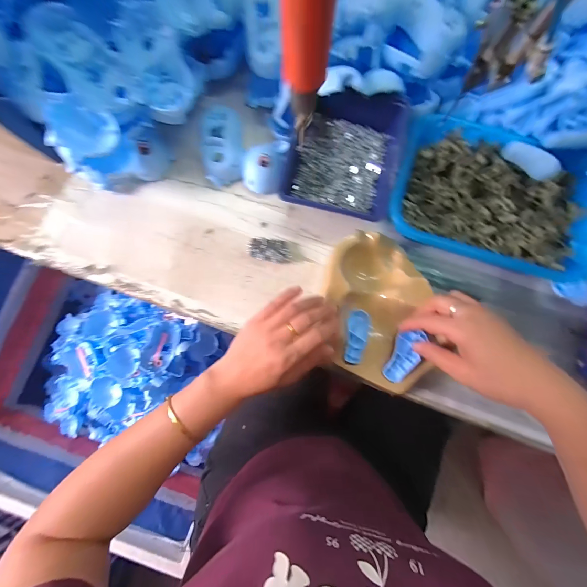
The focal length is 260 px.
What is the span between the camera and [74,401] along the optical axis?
2.034 feet

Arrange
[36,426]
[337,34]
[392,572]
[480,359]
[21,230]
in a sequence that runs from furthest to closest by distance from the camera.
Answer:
[36,426], [21,230], [337,34], [480,359], [392,572]

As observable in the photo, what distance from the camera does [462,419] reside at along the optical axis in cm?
34.8

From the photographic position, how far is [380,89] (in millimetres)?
335

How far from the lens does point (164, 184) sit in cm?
41.1

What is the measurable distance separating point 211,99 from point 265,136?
0.10 meters

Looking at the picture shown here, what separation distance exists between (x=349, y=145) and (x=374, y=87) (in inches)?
2.71

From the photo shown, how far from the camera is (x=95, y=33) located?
0.31m

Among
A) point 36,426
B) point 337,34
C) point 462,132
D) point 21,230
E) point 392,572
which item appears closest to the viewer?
point 392,572

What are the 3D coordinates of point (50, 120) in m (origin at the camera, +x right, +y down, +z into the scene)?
(-0.281, -0.201, 0.306)

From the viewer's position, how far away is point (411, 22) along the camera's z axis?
0.32 metres

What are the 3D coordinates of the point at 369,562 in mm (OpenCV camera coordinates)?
(53, 188, 185)

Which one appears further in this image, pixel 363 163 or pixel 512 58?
pixel 363 163

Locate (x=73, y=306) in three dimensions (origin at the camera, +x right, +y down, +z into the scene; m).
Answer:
(-0.860, 0.052, 1.034)

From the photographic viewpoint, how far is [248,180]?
39.1cm

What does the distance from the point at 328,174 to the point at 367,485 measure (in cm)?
43.8

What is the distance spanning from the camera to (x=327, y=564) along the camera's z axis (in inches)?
7.05

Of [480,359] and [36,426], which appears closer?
[480,359]

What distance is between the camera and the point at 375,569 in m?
0.18

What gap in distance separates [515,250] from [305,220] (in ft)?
0.93

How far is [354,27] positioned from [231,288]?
1.152ft

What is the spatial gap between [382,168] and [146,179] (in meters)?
0.35
